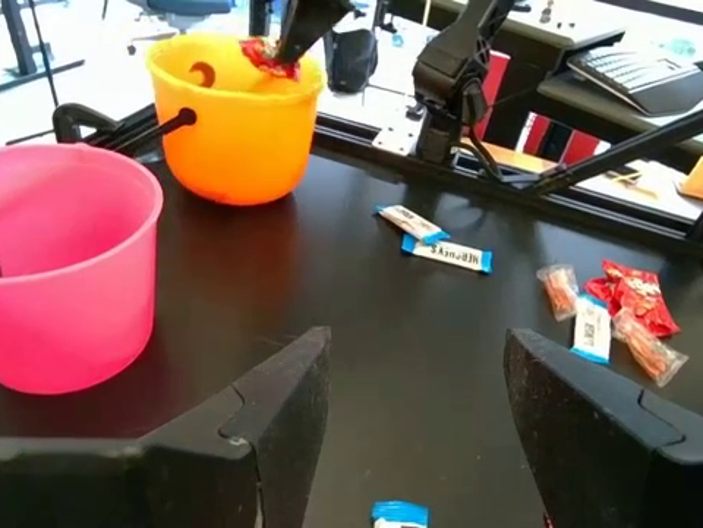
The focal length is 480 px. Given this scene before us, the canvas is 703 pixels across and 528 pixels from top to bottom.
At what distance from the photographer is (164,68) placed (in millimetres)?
473

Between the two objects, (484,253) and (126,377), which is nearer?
(126,377)

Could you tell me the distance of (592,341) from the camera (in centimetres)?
42.1

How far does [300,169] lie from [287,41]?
0.13 meters

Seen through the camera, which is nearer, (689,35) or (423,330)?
(423,330)

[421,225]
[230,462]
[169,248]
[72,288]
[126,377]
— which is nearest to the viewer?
[230,462]

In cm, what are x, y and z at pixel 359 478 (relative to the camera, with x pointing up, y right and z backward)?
(-13.8, 0.5, -30.3)

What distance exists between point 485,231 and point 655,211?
0.840 ft

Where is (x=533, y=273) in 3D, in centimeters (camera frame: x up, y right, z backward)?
(-1.0, 19.6, -50.5)

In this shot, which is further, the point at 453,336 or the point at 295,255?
the point at 295,255

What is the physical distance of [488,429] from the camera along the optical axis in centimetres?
34.6

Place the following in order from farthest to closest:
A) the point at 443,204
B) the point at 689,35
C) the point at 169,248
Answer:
the point at 689,35 → the point at 443,204 → the point at 169,248

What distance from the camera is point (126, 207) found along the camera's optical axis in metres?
0.35

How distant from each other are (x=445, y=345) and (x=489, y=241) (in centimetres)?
18.2

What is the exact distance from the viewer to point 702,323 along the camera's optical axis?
0.48 meters

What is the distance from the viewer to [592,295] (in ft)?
1.58

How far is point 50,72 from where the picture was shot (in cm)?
257.8

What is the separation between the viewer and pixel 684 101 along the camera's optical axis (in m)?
0.88

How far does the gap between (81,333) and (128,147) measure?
352 millimetres

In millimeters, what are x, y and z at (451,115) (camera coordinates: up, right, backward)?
(184, 124, -585)

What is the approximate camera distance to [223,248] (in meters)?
0.46

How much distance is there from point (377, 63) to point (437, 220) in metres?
2.99

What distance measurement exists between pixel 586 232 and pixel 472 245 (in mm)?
173
